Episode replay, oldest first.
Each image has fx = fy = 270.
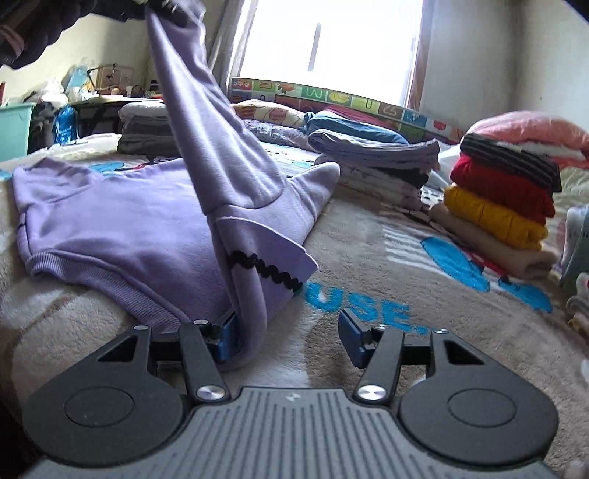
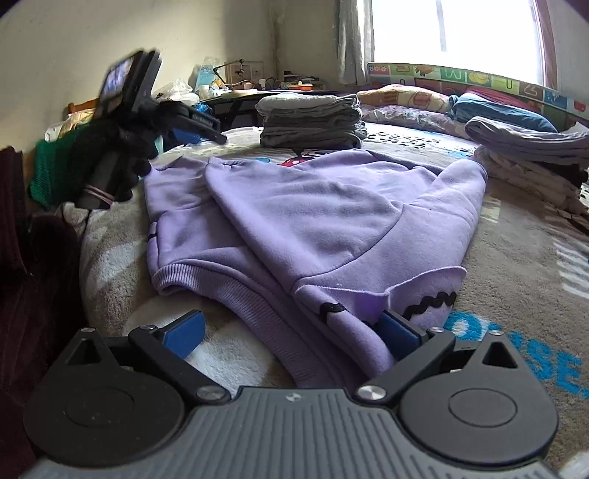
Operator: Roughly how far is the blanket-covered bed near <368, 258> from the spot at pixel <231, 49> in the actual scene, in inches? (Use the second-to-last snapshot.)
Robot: 75.5
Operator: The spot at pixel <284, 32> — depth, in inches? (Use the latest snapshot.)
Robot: 72.2
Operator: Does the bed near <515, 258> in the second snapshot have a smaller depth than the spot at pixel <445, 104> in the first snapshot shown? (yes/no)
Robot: Yes
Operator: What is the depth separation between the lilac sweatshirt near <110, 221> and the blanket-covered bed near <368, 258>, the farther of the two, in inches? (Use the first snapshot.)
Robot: 2.1
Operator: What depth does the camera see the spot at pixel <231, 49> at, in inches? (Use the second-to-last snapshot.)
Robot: 58.8
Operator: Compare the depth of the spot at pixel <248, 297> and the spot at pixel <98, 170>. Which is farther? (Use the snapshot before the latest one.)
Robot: spot at pixel <98, 170>
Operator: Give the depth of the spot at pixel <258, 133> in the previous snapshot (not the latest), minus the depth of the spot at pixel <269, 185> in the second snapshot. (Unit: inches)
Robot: 39.2
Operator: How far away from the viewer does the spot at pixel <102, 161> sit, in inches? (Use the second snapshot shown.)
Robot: 8.4
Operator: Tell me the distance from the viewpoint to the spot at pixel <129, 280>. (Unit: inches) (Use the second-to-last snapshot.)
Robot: 6.2
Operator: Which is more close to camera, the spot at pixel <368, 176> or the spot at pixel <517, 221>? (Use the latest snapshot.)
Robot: spot at pixel <517, 221>
